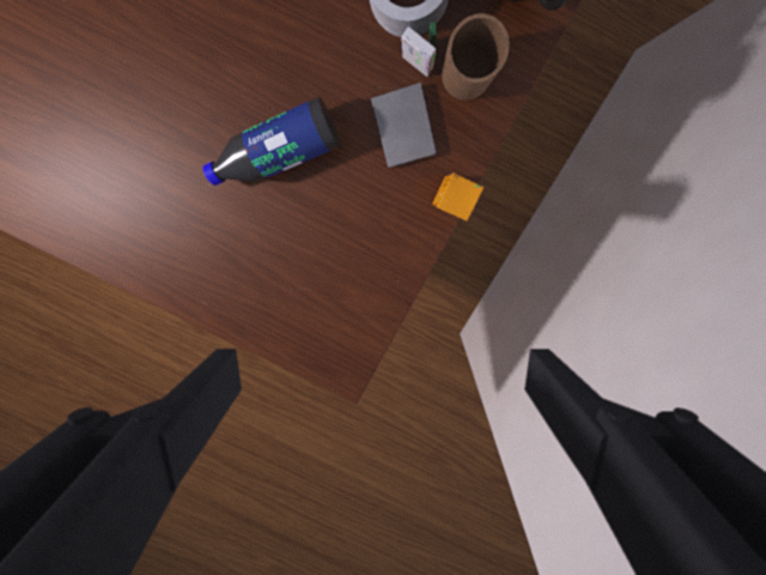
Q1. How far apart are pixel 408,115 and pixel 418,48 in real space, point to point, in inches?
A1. 3.2

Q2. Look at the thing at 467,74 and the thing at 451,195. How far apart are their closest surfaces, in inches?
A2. 3.9

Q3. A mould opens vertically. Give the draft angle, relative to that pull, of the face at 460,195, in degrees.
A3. 90

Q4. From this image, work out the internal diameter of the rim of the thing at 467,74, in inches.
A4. 2.3

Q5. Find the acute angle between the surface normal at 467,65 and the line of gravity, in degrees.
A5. 0

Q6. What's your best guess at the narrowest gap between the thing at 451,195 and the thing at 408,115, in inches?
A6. 1.3

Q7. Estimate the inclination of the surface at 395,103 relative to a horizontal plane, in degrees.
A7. 0

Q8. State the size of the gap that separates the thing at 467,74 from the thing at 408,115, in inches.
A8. 1.2

